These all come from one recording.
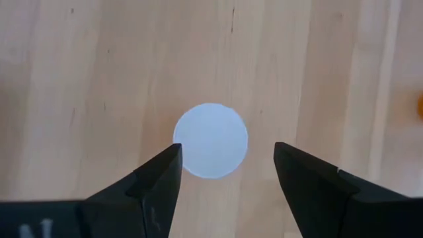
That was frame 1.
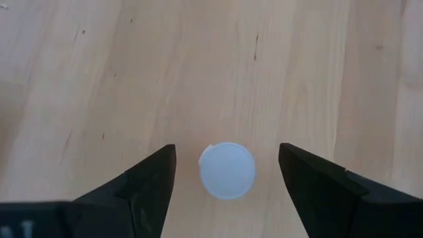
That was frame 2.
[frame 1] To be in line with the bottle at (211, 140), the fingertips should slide 11mm left.
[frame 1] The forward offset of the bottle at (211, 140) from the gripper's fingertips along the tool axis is 17mm.
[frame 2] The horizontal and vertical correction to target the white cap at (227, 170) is 4mm left and 2mm down.
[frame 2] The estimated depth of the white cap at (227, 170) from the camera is 101mm.
